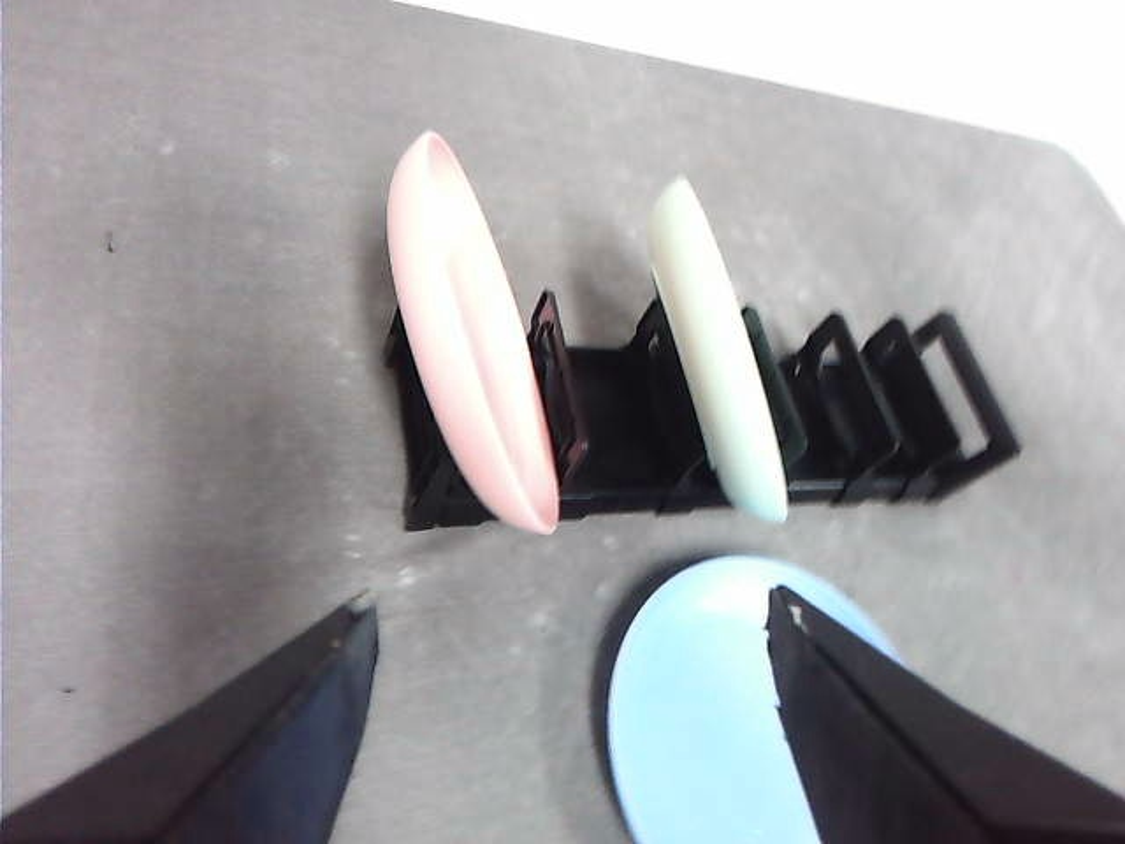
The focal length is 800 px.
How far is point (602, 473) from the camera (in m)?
0.481
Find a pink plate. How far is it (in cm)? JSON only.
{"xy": [459, 308], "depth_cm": 31.2}
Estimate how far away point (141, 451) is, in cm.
40.0
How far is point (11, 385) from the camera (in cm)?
39.3
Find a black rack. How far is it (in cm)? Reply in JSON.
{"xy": [865, 429], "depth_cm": 52.8}
